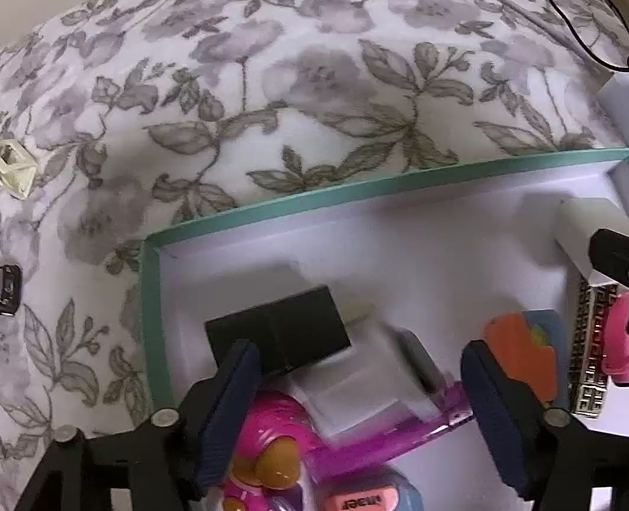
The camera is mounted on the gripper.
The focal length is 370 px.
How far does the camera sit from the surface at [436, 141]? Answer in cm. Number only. 19.7
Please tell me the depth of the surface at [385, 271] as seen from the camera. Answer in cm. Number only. 17.6
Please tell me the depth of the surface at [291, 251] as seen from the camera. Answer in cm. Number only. 18.2
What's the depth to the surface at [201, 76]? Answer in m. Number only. 0.224
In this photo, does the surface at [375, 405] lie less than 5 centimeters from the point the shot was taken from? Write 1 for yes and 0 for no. 0
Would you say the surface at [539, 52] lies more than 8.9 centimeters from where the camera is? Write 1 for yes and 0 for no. 1
